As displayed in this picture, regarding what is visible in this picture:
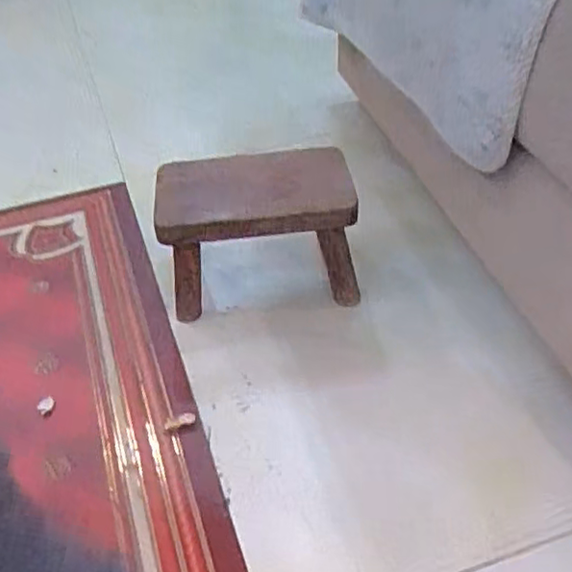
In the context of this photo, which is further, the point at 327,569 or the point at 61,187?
the point at 61,187

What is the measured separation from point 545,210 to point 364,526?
350 mm

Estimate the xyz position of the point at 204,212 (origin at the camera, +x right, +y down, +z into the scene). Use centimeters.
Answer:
(-9.2, -8.2, 71.4)

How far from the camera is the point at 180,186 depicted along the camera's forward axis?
29.51 inches

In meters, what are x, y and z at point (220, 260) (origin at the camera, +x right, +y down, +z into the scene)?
(-0.087, -0.034, 0.837)

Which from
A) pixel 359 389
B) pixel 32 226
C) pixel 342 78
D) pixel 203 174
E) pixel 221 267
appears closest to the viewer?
pixel 359 389

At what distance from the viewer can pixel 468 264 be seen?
77.3 cm

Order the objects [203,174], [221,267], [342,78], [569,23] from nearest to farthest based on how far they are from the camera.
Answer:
[569,23]
[203,174]
[221,267]
[342,78]

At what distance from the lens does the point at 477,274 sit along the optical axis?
754 millimetres

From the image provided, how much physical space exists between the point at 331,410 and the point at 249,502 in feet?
0.440

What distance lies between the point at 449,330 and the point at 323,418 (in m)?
0.174

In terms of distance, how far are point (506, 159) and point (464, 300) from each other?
0.533ft

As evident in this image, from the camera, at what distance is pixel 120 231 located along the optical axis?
3.128ft

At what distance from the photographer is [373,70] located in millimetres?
976

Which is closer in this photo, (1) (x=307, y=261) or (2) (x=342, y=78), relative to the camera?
(1) (x=307, y=261)

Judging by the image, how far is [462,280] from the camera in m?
0.763

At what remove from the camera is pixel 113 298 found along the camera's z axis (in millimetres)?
837

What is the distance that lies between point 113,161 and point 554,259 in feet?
2.630

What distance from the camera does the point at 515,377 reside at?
0.642 m

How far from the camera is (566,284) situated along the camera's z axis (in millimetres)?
604

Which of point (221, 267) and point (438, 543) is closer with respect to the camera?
point (438, 543)

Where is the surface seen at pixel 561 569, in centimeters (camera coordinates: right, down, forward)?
(23.3, 24.0, 53.4)

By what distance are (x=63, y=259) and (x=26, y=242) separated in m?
0.078
